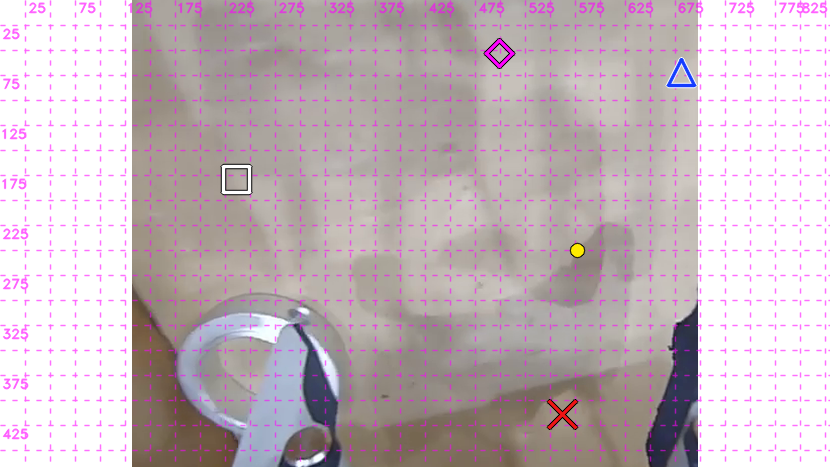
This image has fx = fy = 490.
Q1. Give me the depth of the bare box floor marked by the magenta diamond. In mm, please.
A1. 130mm

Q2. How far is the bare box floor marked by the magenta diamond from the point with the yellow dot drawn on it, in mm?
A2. 60mm

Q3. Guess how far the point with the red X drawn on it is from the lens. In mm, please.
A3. 170mm

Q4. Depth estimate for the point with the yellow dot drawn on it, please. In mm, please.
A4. 146mm

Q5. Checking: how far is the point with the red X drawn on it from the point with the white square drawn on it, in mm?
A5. 132mm

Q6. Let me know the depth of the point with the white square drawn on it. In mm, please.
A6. 149mm

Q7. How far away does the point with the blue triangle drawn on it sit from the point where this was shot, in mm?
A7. 126mm

